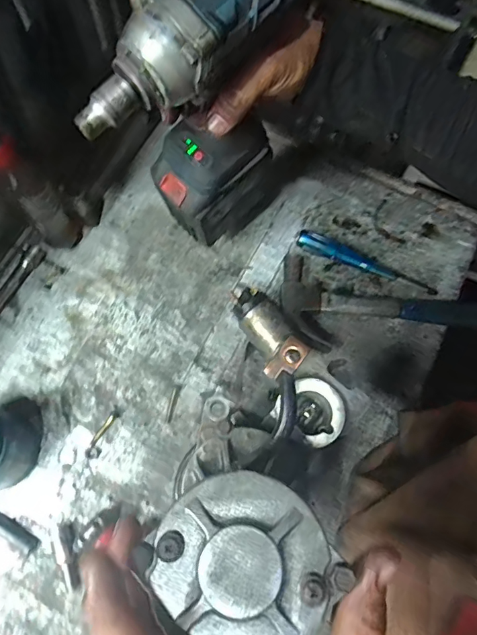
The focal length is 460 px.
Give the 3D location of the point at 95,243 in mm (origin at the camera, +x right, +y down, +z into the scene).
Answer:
(-202, -105, 642)

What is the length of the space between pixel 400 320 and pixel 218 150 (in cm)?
33.7

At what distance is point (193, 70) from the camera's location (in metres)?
0.264

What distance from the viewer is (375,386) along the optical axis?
581 millimetres

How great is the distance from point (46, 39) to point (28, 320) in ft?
1.093

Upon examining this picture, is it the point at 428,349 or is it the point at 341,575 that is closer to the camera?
the point at 341,575

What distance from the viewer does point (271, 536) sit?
7.82 inches

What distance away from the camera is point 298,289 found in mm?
592

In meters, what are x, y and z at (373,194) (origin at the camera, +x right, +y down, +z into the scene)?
(0.200, -0.182, 0.677)

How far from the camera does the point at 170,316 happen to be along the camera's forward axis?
1.988 ft

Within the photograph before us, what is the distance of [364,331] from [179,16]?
1.451 feet

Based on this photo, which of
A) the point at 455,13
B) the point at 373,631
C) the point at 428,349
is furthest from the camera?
the point at 455,13

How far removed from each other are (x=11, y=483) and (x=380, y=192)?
627 mm

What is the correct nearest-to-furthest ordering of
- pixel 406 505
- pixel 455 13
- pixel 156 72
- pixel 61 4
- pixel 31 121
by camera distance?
pixel 156 72, pixel 406 505, pixel 61 4, pixel 31 121, pixel 455 13

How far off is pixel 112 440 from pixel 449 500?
1.236ft

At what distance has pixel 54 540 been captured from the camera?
1.658 ft

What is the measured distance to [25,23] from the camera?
0.465 metres

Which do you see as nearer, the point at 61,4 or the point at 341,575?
the point at 341,575

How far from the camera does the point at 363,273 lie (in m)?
0.627

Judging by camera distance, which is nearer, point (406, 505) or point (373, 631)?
point (373, 631)

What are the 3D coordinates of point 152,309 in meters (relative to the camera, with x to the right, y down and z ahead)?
(-0.115, -0.010, 0.608)

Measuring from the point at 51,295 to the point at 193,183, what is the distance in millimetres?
295

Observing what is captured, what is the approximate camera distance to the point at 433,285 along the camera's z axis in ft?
2.059
